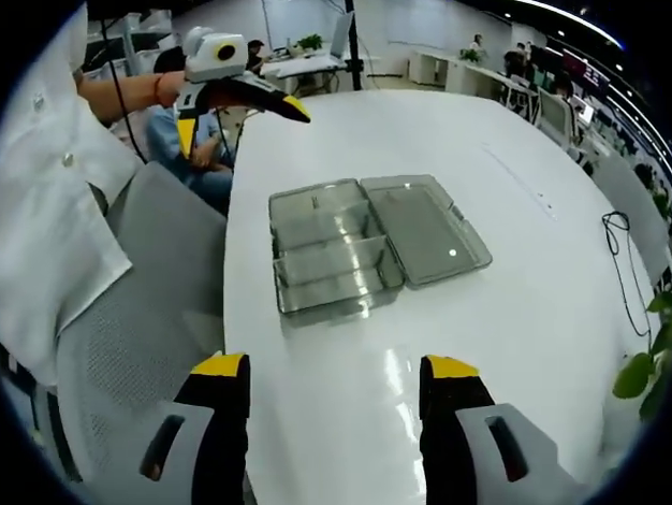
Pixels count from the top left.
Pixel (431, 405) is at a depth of 6 cm.
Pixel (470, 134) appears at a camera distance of 47 cm.
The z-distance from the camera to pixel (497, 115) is 61 cm.
